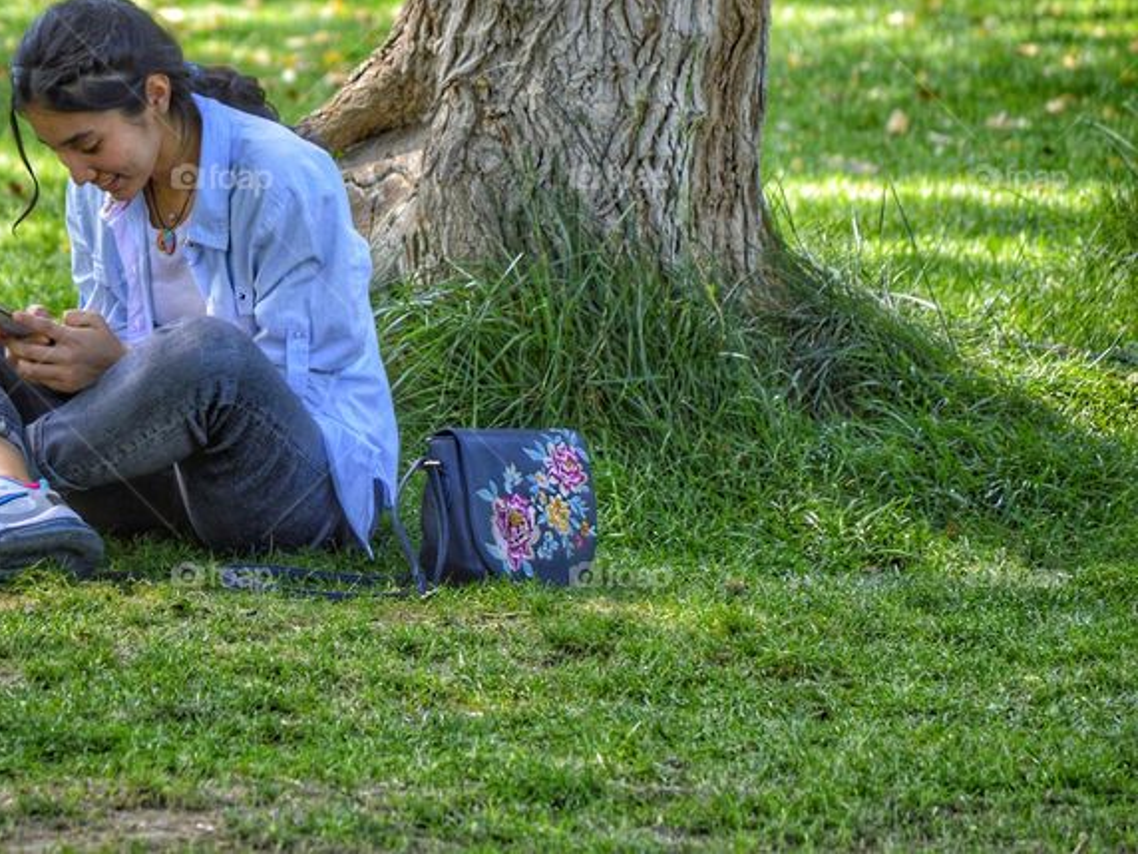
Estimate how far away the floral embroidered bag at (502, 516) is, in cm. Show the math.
Opposite edges: (420, 508), (597, 510)
Actual span ≈ 32.0 cm
Apparent span = √((597 - 420)² + (510 - 508)²) = 177 px
Focal length ≈ 4740 px
Depth = focal length · actual span / apparent span = 4740 · 32.0 / 177 = 856.9 cm
